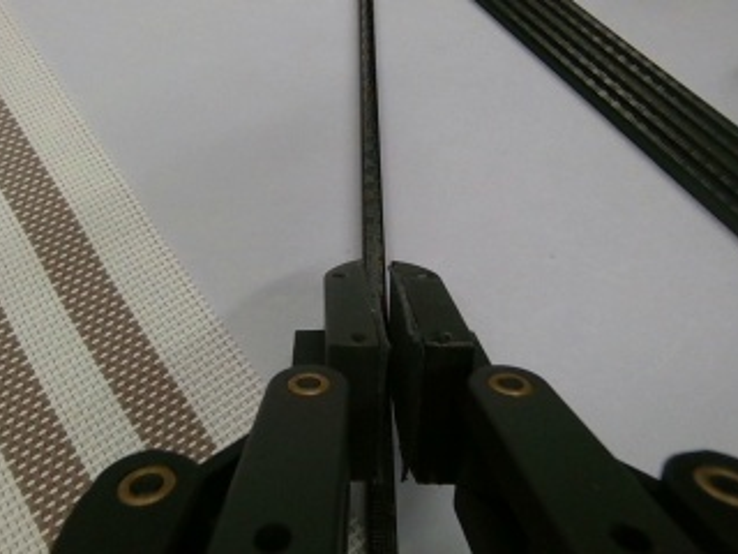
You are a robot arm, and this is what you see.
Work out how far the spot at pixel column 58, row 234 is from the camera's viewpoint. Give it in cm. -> 11.3cm.
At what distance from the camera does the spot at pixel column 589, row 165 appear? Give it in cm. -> 14.2cm.
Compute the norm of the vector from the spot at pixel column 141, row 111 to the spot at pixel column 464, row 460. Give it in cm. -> Roughly 11.8cm in a straight line.
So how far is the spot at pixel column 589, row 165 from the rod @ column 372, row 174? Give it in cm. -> It comes to 6.1cm.
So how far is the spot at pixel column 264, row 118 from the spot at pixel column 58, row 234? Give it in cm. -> I'd say 6.0cm.
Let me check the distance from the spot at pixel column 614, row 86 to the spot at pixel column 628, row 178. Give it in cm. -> Approximately 3.0cm.
